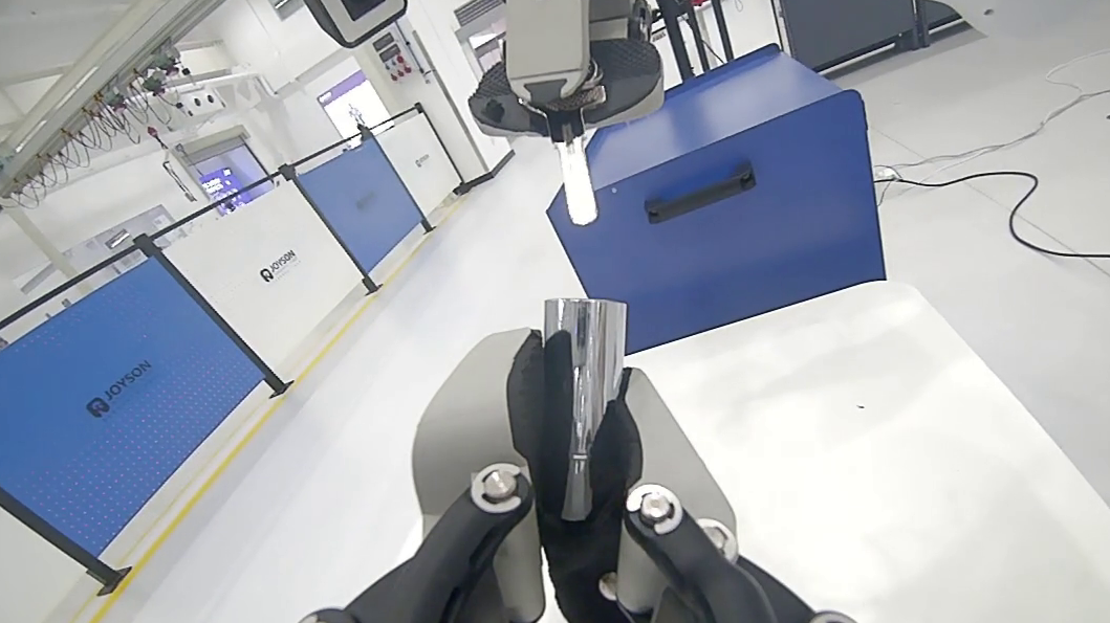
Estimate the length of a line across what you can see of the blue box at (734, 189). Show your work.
Physical size ≈ 40.4 cm
Edge pixels: (560, 241), (868, 150)
Size in the image = sqrt((868 - 560)^2 + (241 - 150)^2) = 321 px
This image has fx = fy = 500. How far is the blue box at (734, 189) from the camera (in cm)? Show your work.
Depth = focal length * physical size / size in the image = 500 * 40.4 / 321 = 62.9 cm
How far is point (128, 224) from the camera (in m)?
4.327
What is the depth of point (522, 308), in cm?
270.0
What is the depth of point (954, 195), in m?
1.829
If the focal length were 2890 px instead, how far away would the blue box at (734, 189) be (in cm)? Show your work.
Depth = focal length * physical size / size in the image = 2890 * 40.4 / 321 = 363.7 cm
